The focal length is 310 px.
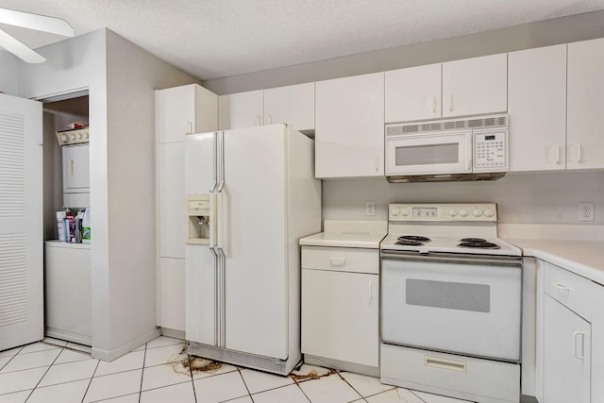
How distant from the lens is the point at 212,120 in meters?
2.73

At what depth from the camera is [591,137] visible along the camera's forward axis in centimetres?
185

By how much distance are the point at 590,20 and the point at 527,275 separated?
184cm

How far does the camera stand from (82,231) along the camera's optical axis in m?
2.57

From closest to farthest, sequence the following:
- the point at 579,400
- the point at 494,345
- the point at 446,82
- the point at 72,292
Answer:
the point at 579,400
the point at 494,345
the point at 446,82
the point at 72,292

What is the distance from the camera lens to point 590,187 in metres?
2.11

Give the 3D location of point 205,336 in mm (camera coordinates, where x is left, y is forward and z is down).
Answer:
(699, 2227, 975)

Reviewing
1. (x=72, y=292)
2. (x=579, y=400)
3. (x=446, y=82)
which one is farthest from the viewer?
(x=72, y=292)

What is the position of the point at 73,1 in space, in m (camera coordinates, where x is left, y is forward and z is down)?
(1.43, 1.92, -1.25)

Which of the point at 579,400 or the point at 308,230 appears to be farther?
the point at 308,230

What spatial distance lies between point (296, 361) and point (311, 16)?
240 centimetres

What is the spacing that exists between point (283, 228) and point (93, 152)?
1547 millimetres

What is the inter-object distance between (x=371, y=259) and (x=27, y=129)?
2.90 metres

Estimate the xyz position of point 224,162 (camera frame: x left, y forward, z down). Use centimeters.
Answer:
(54, 216, -27)

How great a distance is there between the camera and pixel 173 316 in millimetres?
2580

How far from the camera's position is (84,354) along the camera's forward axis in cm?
233

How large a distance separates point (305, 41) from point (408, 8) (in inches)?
31.2

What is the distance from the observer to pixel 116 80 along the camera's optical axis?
7.56 feet

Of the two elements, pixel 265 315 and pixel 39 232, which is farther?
pixel 39 232

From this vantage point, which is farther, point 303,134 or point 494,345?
point 303,134

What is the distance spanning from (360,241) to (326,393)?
37.2 inches

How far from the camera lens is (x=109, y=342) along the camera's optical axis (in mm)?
2219

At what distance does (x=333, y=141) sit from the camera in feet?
7.80
